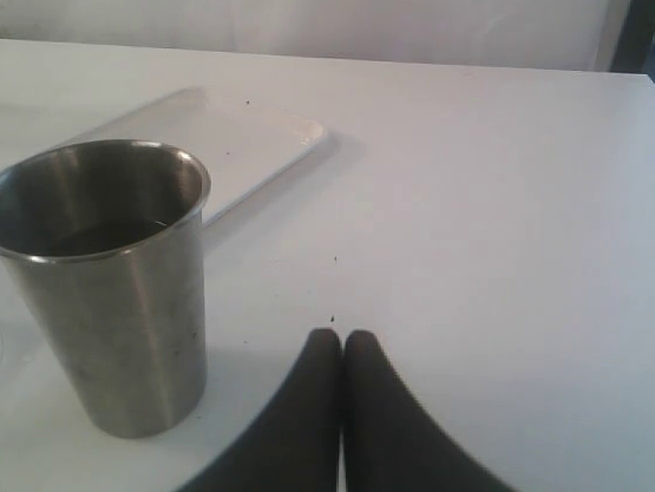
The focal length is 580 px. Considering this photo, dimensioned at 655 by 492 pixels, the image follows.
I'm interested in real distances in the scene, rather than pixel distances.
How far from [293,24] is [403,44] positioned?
14.0 cm

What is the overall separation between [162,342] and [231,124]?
0.364m

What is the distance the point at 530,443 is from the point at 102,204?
0.238 meters

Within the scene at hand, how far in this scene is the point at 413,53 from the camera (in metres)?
0.729

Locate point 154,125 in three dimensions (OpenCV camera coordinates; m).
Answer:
(-0.172, -0.119, 0.578)

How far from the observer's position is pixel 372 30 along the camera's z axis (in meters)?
0.717

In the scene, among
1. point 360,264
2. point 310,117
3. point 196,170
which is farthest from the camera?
point 310,117

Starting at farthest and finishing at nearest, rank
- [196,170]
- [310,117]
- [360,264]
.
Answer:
1. [310,117]
2. [360,264]
3. [196,170]

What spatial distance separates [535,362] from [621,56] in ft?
1.750

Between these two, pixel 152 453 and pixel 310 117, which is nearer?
pixel 152 453

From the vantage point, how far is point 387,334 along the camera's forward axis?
34.7 cm

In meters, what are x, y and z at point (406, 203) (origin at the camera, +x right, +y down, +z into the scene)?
(0.063, -0.034, 0.464)

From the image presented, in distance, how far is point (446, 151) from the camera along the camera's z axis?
21.00 inches

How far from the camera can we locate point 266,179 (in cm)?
48.3

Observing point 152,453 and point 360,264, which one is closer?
point 152,453

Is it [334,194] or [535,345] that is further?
[334,194]

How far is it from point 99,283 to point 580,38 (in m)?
0.667

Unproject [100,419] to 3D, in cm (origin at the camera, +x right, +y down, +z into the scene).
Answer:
(-11.0, 8.4, 28.8)

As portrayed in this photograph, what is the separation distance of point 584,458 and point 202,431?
0.186m

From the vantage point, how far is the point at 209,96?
63.0 centimetres

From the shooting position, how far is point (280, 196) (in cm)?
47.3

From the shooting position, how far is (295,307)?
36.7cm

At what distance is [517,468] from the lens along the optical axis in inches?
10.90
